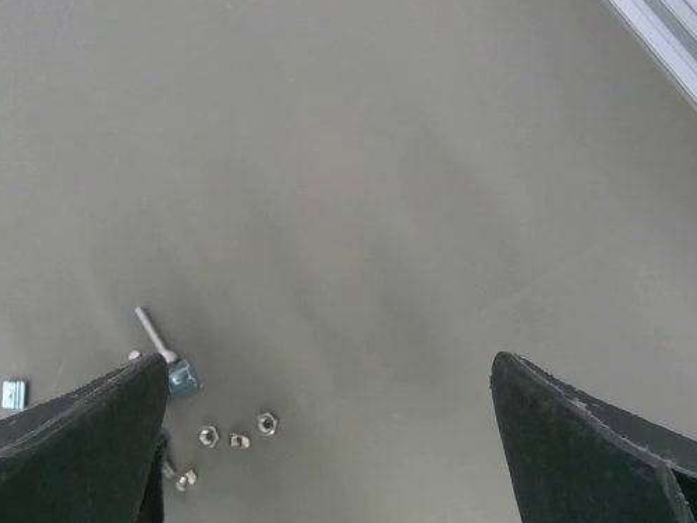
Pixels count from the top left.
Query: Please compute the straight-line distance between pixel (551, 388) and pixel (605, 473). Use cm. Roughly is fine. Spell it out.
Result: Three centimetres.
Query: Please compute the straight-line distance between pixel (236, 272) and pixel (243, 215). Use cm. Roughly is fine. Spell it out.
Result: Four centimetres.
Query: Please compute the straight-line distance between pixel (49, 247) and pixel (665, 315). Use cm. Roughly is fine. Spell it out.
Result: Forty-two centimetres.
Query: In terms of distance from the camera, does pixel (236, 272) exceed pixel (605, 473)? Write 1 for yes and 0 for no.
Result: 1
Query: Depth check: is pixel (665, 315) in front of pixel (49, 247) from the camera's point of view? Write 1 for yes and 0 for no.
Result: 1
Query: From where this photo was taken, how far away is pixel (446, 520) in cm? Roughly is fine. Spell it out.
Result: Thirty-one centimetres.
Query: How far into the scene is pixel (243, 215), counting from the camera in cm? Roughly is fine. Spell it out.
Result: Thirty-seven centimetres.
